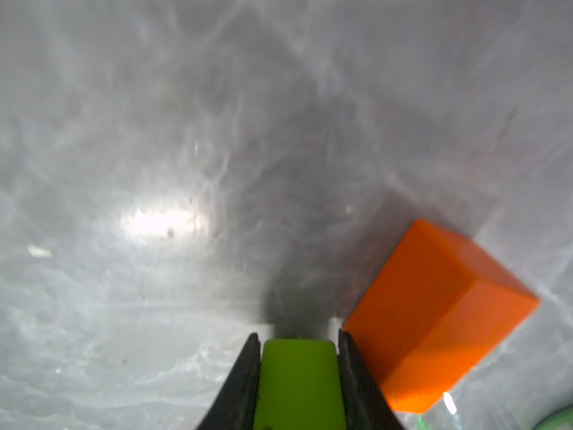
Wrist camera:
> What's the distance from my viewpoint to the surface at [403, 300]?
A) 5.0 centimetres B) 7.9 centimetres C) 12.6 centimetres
B
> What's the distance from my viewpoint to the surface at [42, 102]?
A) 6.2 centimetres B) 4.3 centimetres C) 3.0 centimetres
A
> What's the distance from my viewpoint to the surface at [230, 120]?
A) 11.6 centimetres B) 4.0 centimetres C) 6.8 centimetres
C
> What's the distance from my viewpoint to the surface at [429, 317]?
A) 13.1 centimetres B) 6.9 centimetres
B
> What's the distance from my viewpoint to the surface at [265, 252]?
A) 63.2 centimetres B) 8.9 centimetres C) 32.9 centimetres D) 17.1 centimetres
B
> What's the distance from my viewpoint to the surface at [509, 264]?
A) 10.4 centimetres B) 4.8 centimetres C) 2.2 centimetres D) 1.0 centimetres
A
